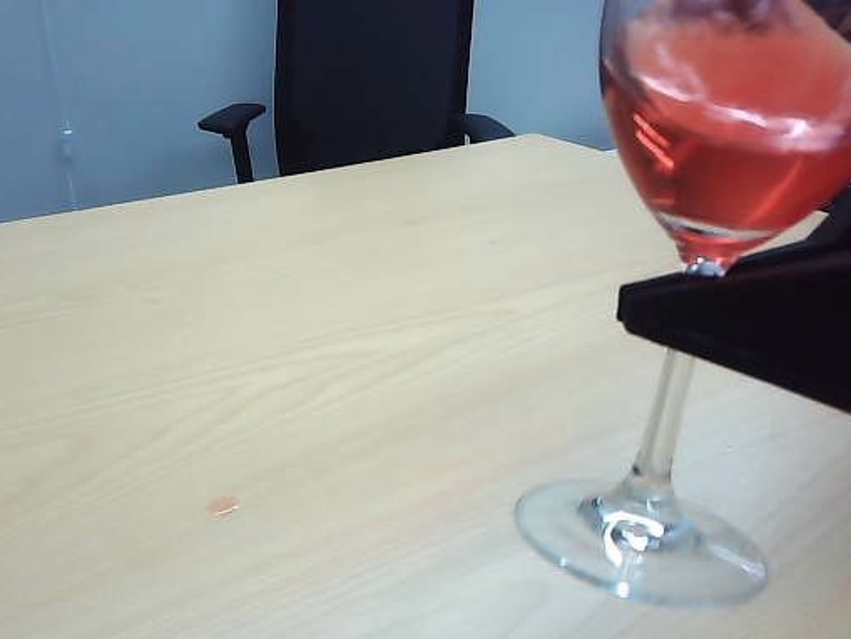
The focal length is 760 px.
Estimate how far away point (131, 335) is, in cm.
48.4
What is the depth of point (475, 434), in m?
0.39
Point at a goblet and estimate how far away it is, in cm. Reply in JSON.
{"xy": [731, 148], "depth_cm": 16.8}
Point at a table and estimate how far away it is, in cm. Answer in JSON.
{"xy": [139, 368], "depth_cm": 44.8}
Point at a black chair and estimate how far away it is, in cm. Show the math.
Position in the image: (375, 76)
Edges: (275, 86), (465, 86)
Size in the image = 465 - 275 = 190 px
Real size ~ 44.5 cm
Depth = focal length * real size / size in the image = 760 * 44.5 / 190 = 178.0 cm
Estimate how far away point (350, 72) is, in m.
1.73
